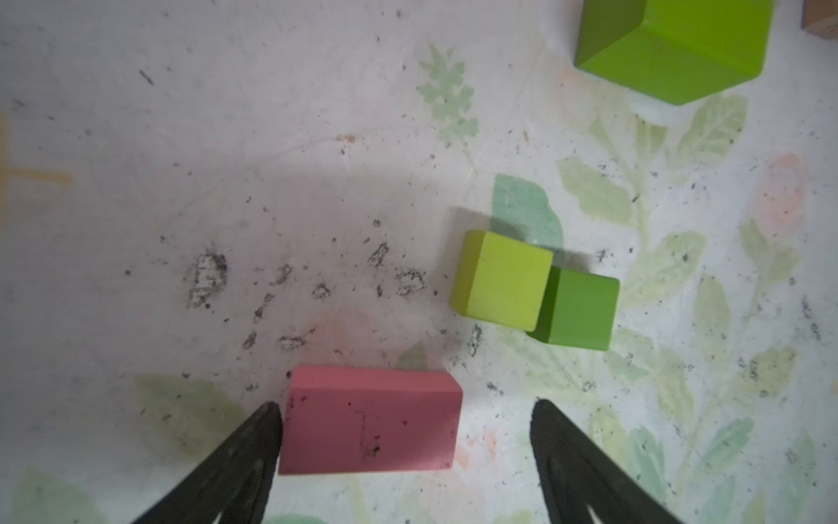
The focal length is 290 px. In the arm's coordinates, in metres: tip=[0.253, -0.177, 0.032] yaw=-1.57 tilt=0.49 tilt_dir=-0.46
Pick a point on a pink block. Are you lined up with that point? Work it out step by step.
Pink block: at (365, 419)
Going straight down, the gripper lands at: (403, 415)
Error right in the picture ≈ -0.013 m
Error up in the picture ≈ 0.000 m
Picture right, in the arm's axes = (cos(yaw), sin(yaw)) = (cos(-1.57), sin(-1.57)) = (0.001, -1.000)
Picture up, in the arm's axes = (-sin(yaw), cos(yaw)) = (1.000, 0.001)
Move = error right * picture right + error up * picture up = -0.013 * (0.001, -1.000) + 0.000 * (1.000, 0.001) = (0.000, 0.013) m
Target = tip + move = (0.253, -0.177) + (0.000, 0.013) = (0.253, -0.164) m
Distance to move = sqrt(0.000^2 + 0.013^2) = 0.013 m
Lined up (within 0.02 m)? 0.013 < 0.02, so yes
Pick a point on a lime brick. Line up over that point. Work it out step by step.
Lime brick: at (504, 268)
Going straight down, the gripper lands at: (403, 415)
Error right in the picture ≈ 0.037 m
Error up in the picture ≈ 0.045 m
Picture right, in the arm's axes = (cos(yaw), sin(yaw)) = (cos(-1.57), sin(-1.57)) = (0.001, -1.000)
Picture up, in the arm's axes = (-sin(yaw), cos(yaw)) = (1.000, 0.001)
Move = error right * picture right + error up * picture up = 0.037 * (0.001, -1.000) + 0.045 * (1.000, 0.001) = (0.045, -0.037) m
Target = tip + move = (0.253, -0.177) + (0.045, -0.037) = (0.298, -0.214) m
Distance to move = sqrt(0.045^2 + (-0.037)^2) = 0.058 m
Already lined up (within 0.02 m)? 0.058 >= 0.02, so no
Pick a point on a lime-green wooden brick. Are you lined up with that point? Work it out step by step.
Lime-green wooden brick: at (679, 49)
Going straight down, the gripper lands at: (403, 415)
Error right in the picture ≈ 0.100 m
Error up in the picture ≈ 0.119 m
Picture right, in the arm's axes = (cos(yaw), sin(yaw)) = (cos(-1.57), sin(-1.57)) = (0.001, -1.000)
Picture up, in the arm's axes = (-sin(yaw), cos(yaw)) = (1.000, 0.001)
Move = error right * picture right + error up * picture up = 0.100 * (0.001, -1.000) + 0.119 * (1.000, 0.001) = (0.119, -0.100) m
Target = tip + move = (0.253, -0.177) + (0.119, -0.100) = (0.372, -0.277) m
Distance to move = sqrt(0.119^2 + (-0.100)^2) = 0.155 m
Lined up (within 0.02 m)? 0.155 >= 0.02, so no
